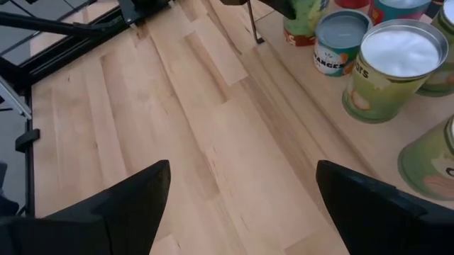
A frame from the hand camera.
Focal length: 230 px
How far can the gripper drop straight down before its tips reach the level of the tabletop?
The drop is 23.8 centimetres.
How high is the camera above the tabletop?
It's 34.4 centimetres up.
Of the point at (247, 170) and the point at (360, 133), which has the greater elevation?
The point at (360, 133) is higher.
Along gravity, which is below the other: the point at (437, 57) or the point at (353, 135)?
It's the point at (353, 135).
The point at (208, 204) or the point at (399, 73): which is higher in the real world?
It's the point at (399, 73).
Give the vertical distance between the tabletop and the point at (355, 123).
Its height is 4.3 centimetres.
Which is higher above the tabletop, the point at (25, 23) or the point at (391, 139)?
The point at (25, 23) is higher.
